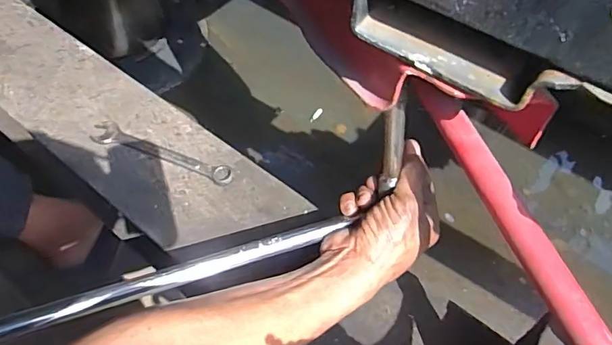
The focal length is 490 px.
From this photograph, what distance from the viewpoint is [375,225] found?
0.391 meters

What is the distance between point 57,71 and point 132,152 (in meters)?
0.171

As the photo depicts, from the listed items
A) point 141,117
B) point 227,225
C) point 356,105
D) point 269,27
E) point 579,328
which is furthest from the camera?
point 269,27

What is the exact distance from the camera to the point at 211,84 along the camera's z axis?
1.142m

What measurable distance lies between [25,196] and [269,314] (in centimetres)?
53.8

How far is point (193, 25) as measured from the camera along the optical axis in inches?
47.92

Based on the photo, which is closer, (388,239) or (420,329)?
(388,239)

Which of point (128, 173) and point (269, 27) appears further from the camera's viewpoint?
point (269, 27)

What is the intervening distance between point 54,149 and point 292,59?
0.715 metres

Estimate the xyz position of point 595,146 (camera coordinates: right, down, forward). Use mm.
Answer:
(616, -55, 1049)

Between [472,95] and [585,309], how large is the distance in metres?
0.133

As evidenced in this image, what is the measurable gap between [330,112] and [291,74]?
0.147m

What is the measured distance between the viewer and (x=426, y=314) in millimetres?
432

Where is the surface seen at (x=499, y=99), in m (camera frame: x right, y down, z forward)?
(0.111, -0.042, 0.283)

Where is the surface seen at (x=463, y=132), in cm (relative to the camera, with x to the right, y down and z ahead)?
(10.7, -2.7, 33.4)

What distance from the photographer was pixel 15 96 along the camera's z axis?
1.902 feet

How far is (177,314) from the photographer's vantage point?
313 millimetres

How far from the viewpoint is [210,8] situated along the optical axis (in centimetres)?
127.3

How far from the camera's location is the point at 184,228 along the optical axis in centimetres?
48.0

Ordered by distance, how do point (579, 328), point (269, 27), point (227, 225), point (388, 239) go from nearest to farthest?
point (579, 328)
point (388, 239)
point (227, 225)
point (269, 27)

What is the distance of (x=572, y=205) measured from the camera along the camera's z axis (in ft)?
3.259

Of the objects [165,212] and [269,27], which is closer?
[165,212]

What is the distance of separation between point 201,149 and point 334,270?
23.5cm
